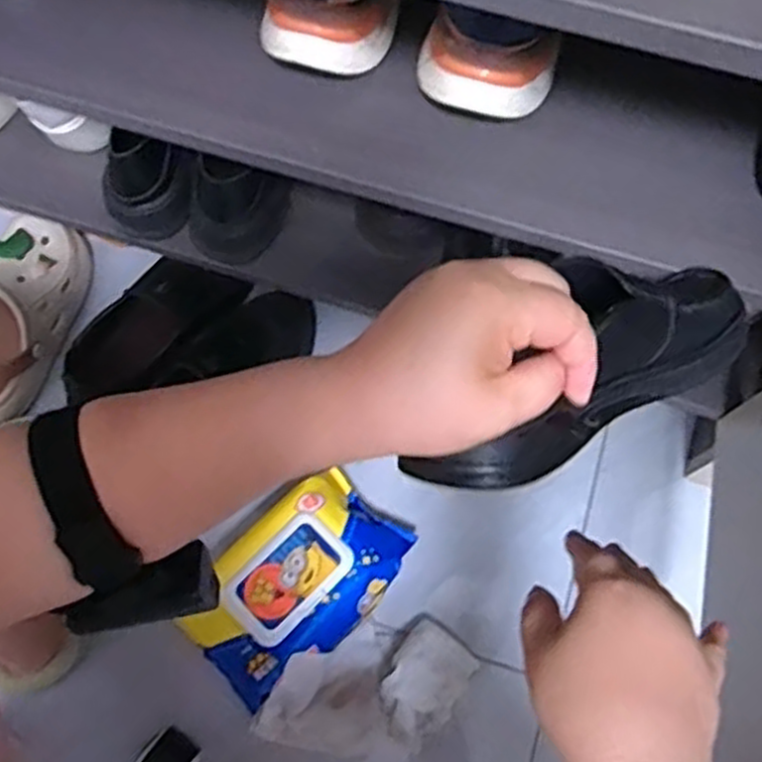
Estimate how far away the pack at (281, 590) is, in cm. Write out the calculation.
Endpoints: (234, 693), (406, 521)
Physical size: about 22.8 cm
Size in pixels = sqrt((406 - 234)^2 + (693 - 521)^2) = 243 px
Focal length: about 790 px
Depth = focal length * physical size / size in pixels = 790 * 22.8 / 243 = 74.1 cm
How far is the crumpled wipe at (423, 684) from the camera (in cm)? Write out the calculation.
Endpoints: (452, 634), (392, 735)
Physical size: about 10.8 cm
Size in pixels = sqrt((452 - 392)^2 + (735 - 634)^2) = 117 px
Depth = focal length * physical size / size in pixels = 790 * 10.8 / 117 = 72.9 cm
